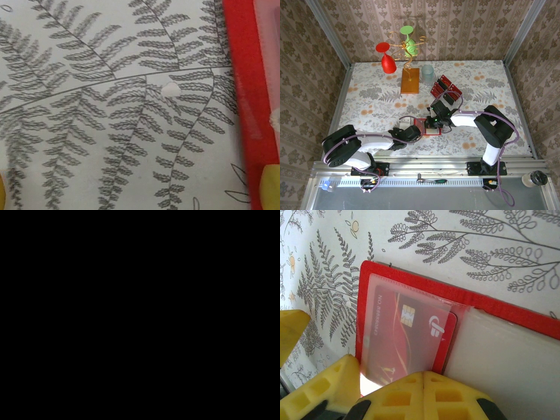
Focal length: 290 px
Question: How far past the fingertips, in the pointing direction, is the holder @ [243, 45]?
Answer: roughly 3.5 cm

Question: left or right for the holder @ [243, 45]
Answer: right

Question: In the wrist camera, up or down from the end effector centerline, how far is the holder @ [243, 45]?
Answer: up by 3.4 cm

